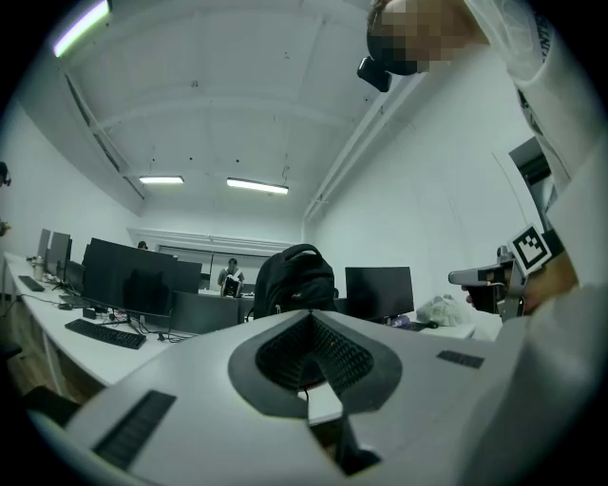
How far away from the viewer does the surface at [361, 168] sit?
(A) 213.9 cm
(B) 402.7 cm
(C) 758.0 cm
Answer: A
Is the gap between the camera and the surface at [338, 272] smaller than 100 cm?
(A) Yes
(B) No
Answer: B
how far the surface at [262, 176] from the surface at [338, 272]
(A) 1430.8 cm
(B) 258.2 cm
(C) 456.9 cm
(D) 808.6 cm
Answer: B
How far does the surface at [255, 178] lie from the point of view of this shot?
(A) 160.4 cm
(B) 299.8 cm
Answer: B
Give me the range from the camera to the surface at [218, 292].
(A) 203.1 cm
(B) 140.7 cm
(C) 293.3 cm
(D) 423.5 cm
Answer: C
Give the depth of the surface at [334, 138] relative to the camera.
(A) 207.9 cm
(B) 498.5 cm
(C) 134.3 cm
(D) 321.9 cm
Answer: A
